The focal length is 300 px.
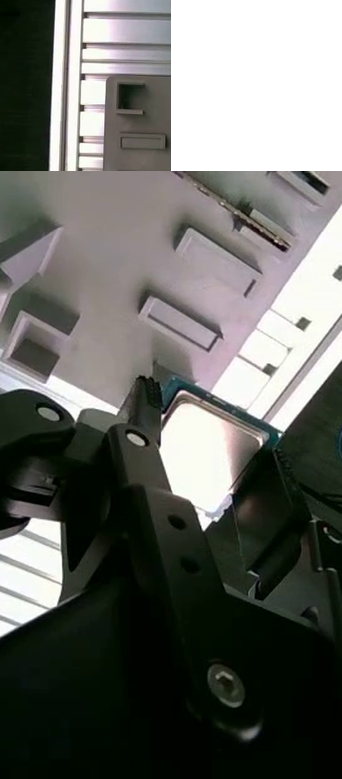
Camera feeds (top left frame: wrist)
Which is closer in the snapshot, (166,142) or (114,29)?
(166,142)

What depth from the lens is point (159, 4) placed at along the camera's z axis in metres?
0.38

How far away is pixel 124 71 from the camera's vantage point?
37.8 centimetres

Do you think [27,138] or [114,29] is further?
[27,138]

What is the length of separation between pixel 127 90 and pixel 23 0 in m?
1.08

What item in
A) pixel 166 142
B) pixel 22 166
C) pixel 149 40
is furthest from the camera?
pixel 22 166

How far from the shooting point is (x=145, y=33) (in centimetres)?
37.7

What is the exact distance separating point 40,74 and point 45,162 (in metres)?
0.36

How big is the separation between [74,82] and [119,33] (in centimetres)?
8.6

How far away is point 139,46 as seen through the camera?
37.7 centimetres

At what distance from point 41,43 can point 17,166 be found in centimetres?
52.3

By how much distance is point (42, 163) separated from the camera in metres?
1.25

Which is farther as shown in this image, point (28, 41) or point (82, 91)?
point (28, 41)

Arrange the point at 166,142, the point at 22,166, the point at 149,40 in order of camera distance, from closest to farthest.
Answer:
the point at 166,142
the point at 149,40
the point at 22,166

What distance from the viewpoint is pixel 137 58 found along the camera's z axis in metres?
0.38

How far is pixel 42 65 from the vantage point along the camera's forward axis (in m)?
1.30

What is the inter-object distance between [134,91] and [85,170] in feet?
0.39

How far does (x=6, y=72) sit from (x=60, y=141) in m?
0.99

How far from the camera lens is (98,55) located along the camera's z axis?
386mm

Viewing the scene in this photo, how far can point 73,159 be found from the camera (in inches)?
14.93

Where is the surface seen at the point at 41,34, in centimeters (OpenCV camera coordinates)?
(-17.8, -21.1, 131.1)

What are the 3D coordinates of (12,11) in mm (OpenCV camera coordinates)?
(-301, -310, 1343)

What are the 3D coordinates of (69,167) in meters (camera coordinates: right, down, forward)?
(-0.020, 0.104, 0.380)
